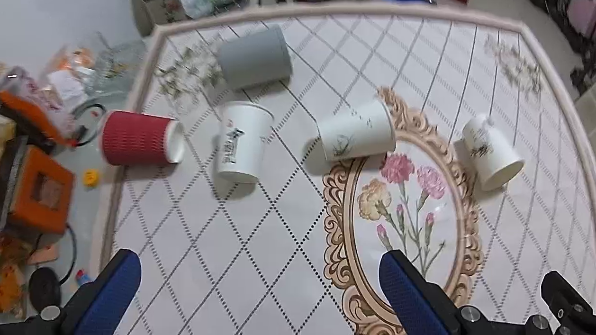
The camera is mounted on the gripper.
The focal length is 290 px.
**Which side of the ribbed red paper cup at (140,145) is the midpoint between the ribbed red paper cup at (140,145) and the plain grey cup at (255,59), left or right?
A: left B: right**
B

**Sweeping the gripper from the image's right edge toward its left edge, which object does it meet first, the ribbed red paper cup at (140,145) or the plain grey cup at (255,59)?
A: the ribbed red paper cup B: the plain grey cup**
B

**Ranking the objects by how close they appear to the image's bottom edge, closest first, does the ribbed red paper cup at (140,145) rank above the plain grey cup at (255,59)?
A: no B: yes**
B

